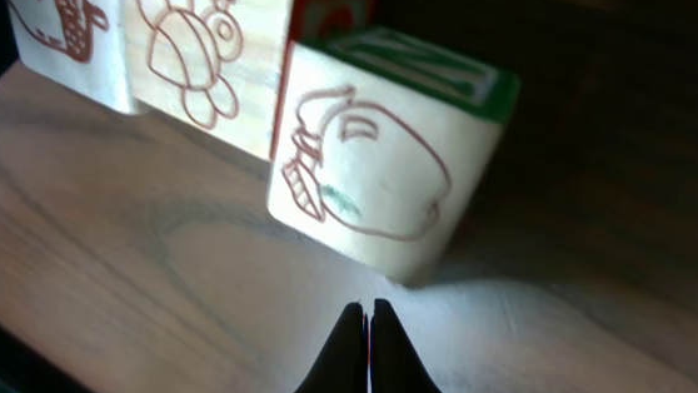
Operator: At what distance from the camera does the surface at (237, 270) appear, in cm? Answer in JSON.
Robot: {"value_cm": 13.0}
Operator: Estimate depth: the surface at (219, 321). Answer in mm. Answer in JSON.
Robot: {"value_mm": 148}
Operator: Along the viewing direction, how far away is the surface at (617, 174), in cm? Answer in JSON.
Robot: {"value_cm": 7.0}
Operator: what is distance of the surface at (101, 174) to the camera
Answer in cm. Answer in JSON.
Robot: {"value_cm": 14.0}
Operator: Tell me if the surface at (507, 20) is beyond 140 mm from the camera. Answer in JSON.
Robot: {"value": false}
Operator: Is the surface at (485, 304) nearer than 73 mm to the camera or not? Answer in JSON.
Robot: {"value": false}
